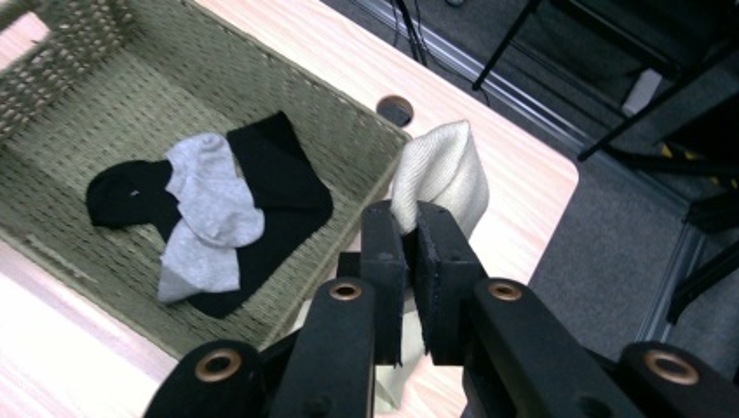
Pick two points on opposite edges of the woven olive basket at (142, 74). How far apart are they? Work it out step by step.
Actual span: about 26.5 cm
Edge pixels: (75, 290), (236, 29)
Span in the image = sqrt((236 - 75)^2 + (290 - 29)^2) = 307 px
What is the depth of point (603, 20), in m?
0.881
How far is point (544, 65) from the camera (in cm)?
131.3
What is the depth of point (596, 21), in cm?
88.7
